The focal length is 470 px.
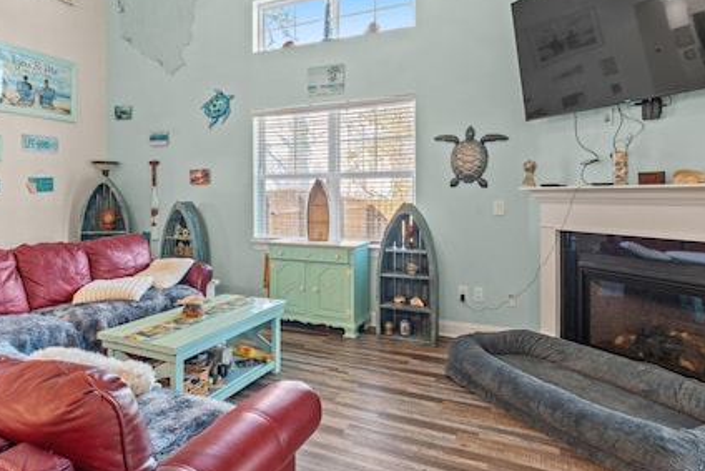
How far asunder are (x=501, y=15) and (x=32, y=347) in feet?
13.6

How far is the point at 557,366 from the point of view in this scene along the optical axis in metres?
3.33

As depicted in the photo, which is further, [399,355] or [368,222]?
[368,222]

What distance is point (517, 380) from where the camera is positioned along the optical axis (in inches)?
111

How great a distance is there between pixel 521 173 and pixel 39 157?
4.75 m

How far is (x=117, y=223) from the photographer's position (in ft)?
17.2

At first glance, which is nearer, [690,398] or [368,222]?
[690,398]

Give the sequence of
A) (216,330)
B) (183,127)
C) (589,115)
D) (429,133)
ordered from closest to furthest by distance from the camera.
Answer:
(216,330), (589,115), (429,133), (183,127)

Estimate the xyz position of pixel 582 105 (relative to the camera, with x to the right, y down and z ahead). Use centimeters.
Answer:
(152, -89, 341)

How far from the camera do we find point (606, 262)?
345 centimetres

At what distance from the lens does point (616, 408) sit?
2782mm

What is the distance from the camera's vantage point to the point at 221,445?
115cm

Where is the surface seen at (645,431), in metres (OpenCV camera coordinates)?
(1.20, 0.81, 2.28)

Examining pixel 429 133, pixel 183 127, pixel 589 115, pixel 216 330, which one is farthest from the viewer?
pixel 183 127

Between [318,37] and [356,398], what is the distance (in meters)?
3.32

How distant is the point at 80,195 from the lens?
5202 millimetres

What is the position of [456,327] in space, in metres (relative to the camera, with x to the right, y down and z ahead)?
(0.84, 0.76, 4.28)

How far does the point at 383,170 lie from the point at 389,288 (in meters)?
1.07

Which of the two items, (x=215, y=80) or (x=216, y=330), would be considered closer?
(x=216, y=330)

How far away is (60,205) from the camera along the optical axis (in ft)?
16.3

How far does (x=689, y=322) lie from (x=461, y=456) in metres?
1.66

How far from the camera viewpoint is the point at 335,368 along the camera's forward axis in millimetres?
3485

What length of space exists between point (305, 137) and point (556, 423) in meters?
3.18
